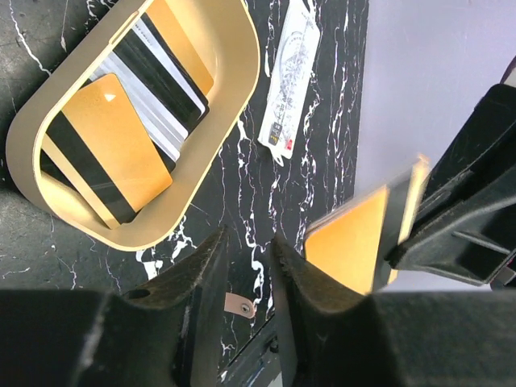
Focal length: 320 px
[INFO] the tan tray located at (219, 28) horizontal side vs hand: Left
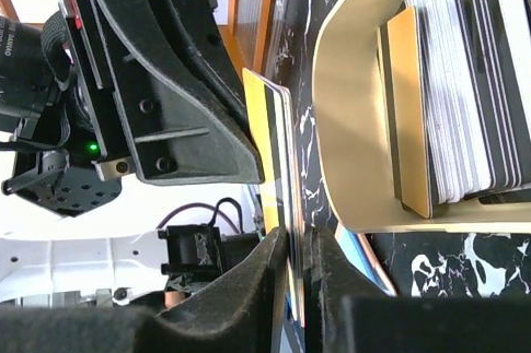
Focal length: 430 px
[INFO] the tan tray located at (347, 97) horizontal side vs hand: Right
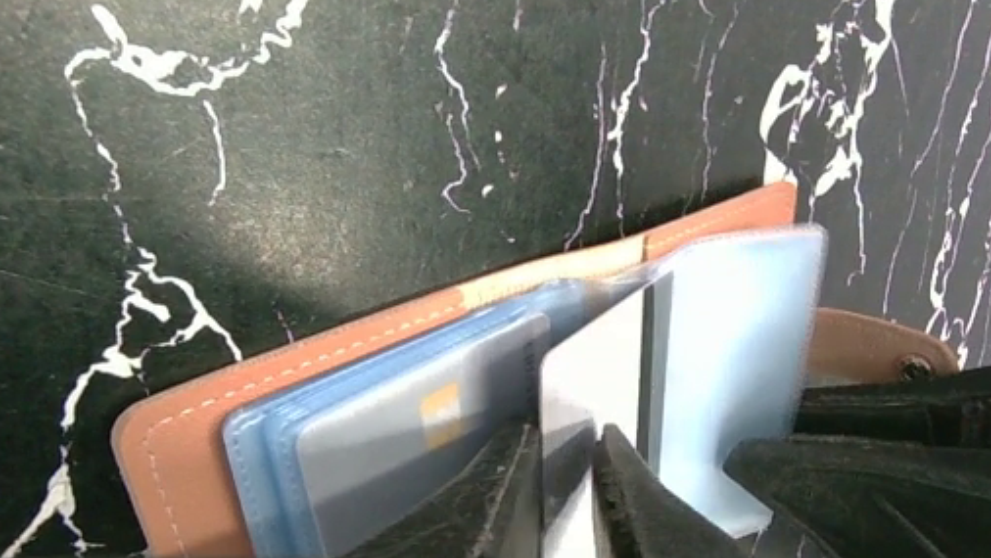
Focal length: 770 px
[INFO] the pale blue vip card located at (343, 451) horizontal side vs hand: Left
